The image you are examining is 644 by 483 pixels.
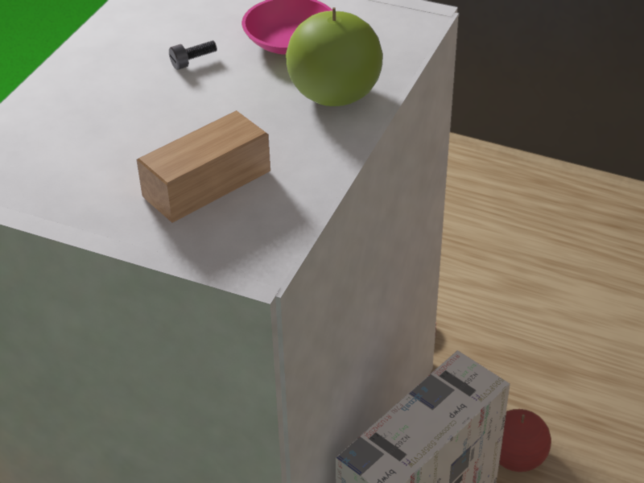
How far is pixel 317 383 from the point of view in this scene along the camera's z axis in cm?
87.2

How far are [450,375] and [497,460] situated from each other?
0.117 meters

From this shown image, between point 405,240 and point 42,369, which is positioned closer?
point 42,369

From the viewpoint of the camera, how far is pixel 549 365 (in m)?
1.292

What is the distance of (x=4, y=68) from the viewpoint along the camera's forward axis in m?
2.903

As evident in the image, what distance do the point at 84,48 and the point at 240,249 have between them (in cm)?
28.0

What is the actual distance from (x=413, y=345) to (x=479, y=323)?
0.654 ft

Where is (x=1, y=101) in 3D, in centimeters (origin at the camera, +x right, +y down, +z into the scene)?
(-76.9, -33.7, 280.2)

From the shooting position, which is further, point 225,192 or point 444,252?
point 444,252

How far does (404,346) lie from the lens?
112.5 centimetres

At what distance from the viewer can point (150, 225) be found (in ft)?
2.604

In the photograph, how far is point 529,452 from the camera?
3.774 feet

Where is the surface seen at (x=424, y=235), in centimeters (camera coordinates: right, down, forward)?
(9.5, -0.6, 108.3)

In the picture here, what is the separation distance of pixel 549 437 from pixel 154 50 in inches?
21.61

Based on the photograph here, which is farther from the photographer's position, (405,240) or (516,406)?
(516,406)

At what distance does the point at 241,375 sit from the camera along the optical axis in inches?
31.42

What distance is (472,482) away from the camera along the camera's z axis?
1048 mm
